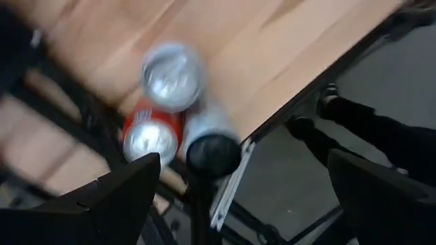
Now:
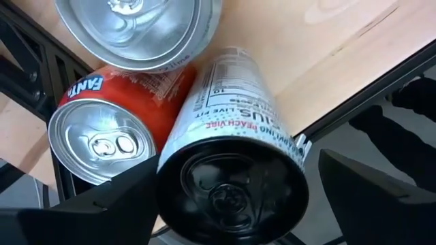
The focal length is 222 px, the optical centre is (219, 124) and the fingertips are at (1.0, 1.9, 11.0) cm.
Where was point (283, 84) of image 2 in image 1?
[235, 106]
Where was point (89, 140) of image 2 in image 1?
[143, 141]
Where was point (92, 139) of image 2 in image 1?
[144, 140]
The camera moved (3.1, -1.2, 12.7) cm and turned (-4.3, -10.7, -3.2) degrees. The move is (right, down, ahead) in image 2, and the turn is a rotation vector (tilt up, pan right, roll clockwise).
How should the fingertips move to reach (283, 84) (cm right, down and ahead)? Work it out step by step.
Match in image 1: (235, 106)
Lens distortion: small
Without the rotation = (235, 106) rotated by (4.3, 10.7, 3.2) degrees = (280, 90)
Shift in y = 90 - 84 = 6 px, too small to triangulate
Estimated depth: about 21.6 cm
Right of the camera = (x - centre x) * depth / focal length = (283 - 219) * 21.6 / 222 = 6.2 cm
Down from the camera = (y - centre y) * depth / focal length = (84 - 124) * 21.6 / 222 = -3.9 cm
From the fingertips = (right, down, depth) - fingertips = (6.2, -3.9, 21.6) - (1.0, 1.9, 11.0) = (5.2, -5.8, 10.6) cm
Between the fingers? no
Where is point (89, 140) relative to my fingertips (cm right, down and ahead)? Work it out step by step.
Match in image 1: (143, 141)
Lens distortion: small
Without the rotation = (143, 141) rotated by (4.3, 10.7, 3.2) degrees = (187, 121)
Shift in x = 187 - 89 = 98 px
Pixels from centre = 187 - 219 = -32 px
Depth = (focal length * move right - pixels from centre * move ahead) / shift = (222 * 3.1 - (-32) * 12.7) / 98 = (688.2 - (-406.4)) / 98 = 1094.6 / 98 = 11.2 cm
Right of the camera = (x - centre x) * depth / focal length = (89 - 219) * 11.2 / 222 = -6.6 cm
Down from the camera = (y - centre y) * depth / focal length = (140 - 124) * 11.2 / 222 = 0.8 cm
From the fingertips = (right, down, depth) - fingertips = (-6.6, 0.8, 11.2) - (1.0, 1.9, 11.0) = (-7.6, -1.1, 0.2) cm
Between the fingers? no
